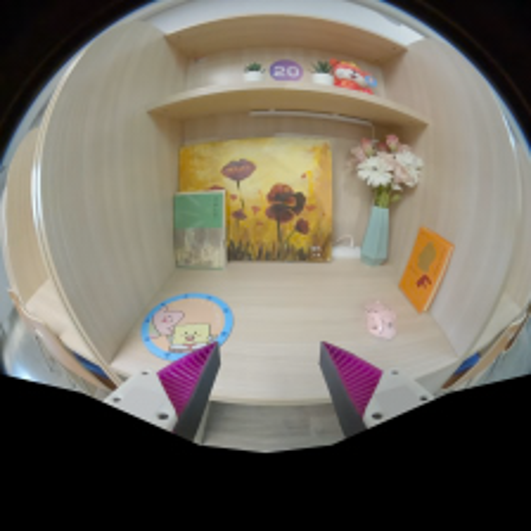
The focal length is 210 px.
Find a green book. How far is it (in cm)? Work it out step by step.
Pixel: (200, 228)
Endpoints: (198, 193), (201, 267)
Span in the image = √((201 - 198)² + (267 - 193)²) = 74 px
Real span ≈ 22.9 cm
Depth = focal length · real span / span in the image = 210 · 22.9 / 74 = 65.0 cm
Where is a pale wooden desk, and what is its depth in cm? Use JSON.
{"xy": [285, 314], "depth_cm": 45.2}
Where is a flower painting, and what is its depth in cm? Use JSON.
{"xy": [257, 202], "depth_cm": 61.6}
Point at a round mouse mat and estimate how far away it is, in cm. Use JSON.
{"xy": [188, 323], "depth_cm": 42.0}
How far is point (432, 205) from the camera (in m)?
0.389
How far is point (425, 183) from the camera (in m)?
0.403
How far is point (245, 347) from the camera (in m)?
0.367
